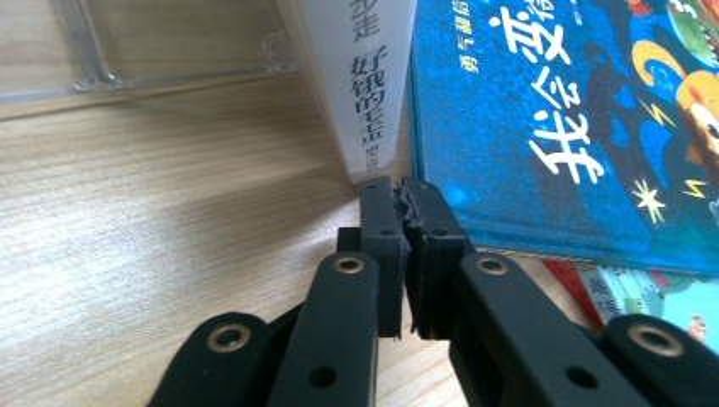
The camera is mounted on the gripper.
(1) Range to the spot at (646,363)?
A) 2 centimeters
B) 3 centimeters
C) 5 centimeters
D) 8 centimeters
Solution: C
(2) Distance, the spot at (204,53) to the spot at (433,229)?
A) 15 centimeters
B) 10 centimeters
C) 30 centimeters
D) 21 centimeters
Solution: B
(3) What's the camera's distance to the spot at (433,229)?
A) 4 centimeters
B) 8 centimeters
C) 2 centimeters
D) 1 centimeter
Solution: B
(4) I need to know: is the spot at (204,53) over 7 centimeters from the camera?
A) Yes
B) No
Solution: A
